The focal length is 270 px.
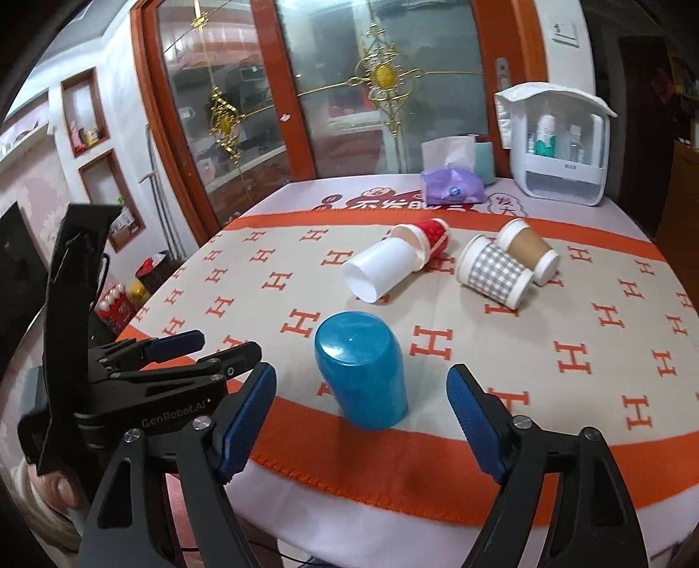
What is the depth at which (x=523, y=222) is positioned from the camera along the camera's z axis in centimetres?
33.8

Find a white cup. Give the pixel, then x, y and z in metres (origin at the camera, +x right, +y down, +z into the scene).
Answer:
[385, 269], at (0.031, -0.040, 0.345)

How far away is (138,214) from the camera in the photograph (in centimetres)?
120.4

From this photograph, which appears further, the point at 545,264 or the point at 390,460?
the point at 545,264

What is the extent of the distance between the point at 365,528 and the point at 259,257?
20.10 inches

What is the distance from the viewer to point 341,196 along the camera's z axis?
0.712m

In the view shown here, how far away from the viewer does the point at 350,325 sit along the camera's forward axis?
0.198 m

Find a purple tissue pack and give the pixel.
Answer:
(452, 186)

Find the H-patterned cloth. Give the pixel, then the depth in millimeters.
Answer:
(568, 306), 291 millimeters

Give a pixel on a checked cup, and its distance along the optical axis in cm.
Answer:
[496, 273], 29.2 cm

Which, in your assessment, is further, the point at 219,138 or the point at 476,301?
the point at 219,138

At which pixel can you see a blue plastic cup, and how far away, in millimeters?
(361, 374), 180 millimeters

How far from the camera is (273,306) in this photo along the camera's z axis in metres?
0.401

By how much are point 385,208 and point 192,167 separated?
113.2 cm

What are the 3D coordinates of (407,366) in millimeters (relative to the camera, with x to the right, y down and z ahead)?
(51, 72, 284)

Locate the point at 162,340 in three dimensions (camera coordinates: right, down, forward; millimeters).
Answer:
(-165, 33, 177)

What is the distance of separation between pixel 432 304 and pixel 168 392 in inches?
12.33

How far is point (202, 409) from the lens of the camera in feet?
0.348

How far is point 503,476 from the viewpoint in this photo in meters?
0.059

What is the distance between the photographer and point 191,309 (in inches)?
17.37

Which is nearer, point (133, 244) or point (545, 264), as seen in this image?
point (545, 264)

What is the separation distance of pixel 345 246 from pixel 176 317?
0.361 metres
